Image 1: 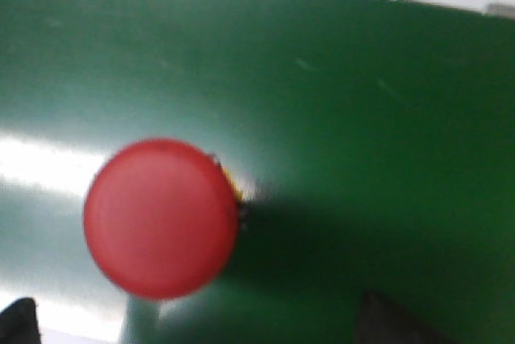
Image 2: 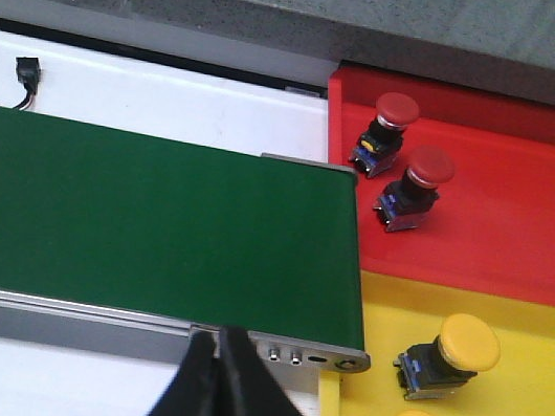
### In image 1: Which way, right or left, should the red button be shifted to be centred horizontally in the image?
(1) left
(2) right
(2)

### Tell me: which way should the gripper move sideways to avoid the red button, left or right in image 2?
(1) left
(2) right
(1)

